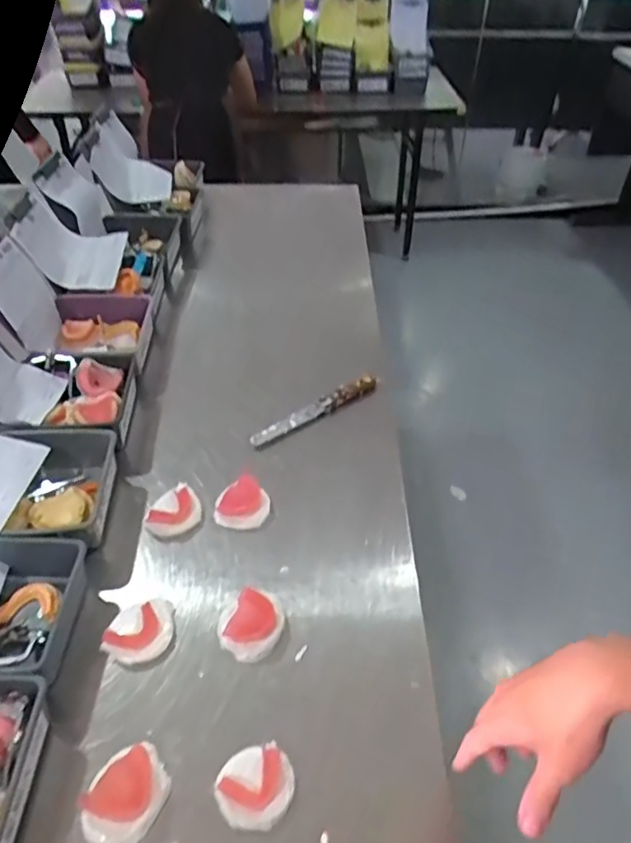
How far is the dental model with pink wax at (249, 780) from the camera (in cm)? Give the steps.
Edge pixels: (254, 745), (254, 831)
Real size parallel to the image plane ≈ 8.2 cm
Apparent size = 831 − 745 = 86 px
Focal length ≈ 610 px
Depth = focal length × real size ÷ apparent size = 610 × 8.2 ÷ 86 = 58.2 cm
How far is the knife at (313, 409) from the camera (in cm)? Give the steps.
Edge pixels: (251, 445), (376, 378)
Real size parallel to the image plane ≈ 23.3 cm
Apparent size = √((376 − 251)² + (445 − 378)²) = 142 px
Depth = focal length × real size ÷ apparent size = 610 × 23.3 ÷ 142 = 100.1 cm
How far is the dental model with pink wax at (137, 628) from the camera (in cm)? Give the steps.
Edge pixels: (102, 634), (174, 634)
Real size parallel to the image plane ≈ 8.0 cm
Apparent size = 174 − 102 = 72 px
Depth = focal length × real size ÷ apparent size = 610 × 8.0 ÷ 72 = 67.8 cm
